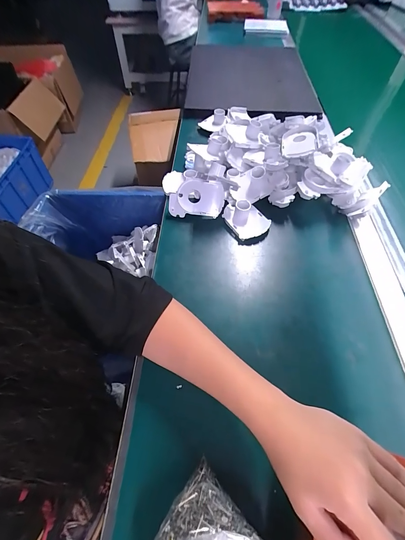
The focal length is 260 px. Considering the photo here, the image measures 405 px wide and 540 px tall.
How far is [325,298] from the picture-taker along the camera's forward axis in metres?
0.391

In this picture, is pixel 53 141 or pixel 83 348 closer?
pixel 83 348

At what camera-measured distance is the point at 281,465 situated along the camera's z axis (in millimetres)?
214

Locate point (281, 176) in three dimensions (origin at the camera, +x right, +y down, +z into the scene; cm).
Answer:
(14.2, -16.9, 47.2)

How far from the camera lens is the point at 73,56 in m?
2.023

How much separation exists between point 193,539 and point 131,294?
0.728ft

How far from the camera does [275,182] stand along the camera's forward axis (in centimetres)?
47.1

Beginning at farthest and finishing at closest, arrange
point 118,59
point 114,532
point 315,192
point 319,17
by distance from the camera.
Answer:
point 118,59 → point 319,17 → point 315,192 → point 114,532

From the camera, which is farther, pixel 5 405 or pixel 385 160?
pixel 385 160

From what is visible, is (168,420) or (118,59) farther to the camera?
(118,59)

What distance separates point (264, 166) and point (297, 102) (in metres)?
0.540

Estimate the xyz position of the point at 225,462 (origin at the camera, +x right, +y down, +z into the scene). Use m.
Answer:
(0.025, 0.209, 0.285)

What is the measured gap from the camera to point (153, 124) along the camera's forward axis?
1214 mm

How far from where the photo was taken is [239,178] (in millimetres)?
503

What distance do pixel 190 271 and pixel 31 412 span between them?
0.284 m

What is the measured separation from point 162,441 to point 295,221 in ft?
1.342

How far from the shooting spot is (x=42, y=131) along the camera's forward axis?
1548 mm

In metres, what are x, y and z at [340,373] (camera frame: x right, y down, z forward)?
(0.173, 0.130, 0.327)

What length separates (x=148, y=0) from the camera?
139.0 cm

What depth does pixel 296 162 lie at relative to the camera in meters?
0.479

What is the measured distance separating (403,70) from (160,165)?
94.2cm

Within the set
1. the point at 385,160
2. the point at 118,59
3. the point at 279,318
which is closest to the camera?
the point at 279,318

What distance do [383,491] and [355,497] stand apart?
0.118ft
